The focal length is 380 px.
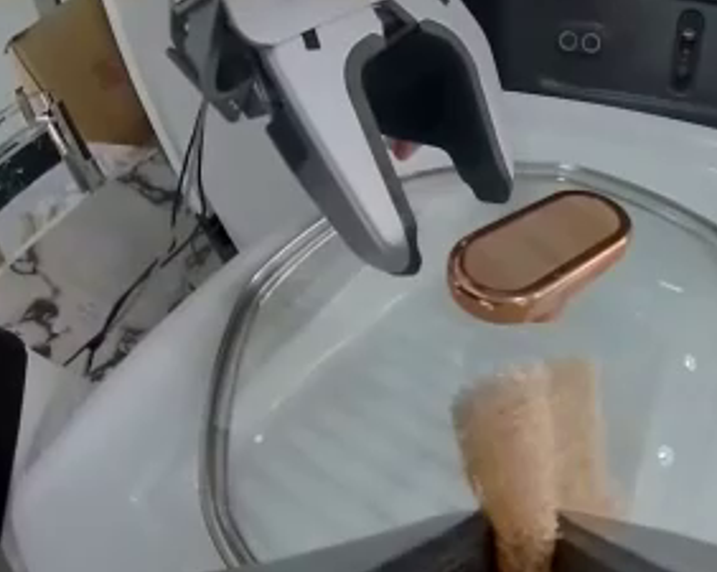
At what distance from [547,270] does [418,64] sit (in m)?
0.134

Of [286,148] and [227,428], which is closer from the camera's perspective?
[286,148]

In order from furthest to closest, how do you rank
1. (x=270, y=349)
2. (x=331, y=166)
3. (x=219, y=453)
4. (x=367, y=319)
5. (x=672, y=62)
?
(x=672, y=62) → (x=367, y=319) → (x=270, y=349) → (x=219, y=453) → (x=331, y=166)

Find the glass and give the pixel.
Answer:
(692, 369)

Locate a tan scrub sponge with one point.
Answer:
[522, 443]

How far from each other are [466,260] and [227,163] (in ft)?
1.173

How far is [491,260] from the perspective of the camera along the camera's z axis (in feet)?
0.382

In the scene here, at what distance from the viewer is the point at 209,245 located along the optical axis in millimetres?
596

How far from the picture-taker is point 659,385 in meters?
0.162

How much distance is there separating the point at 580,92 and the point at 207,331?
0.447 meters

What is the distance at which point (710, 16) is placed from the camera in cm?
23.5

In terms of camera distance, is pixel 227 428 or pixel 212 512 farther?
pixel 227 428

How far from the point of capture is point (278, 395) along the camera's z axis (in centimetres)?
21.5

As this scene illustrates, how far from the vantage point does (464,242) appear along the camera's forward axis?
0.125m

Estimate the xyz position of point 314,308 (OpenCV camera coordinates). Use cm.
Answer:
(-2.6, 1.3, 23.6)

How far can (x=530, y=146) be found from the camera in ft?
0.994

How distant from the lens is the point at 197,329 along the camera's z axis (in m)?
0.222

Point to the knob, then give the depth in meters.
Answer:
[540,250], 0.114 meters

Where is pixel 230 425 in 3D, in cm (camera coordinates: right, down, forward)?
(-6.5, 6.5, 18.8)
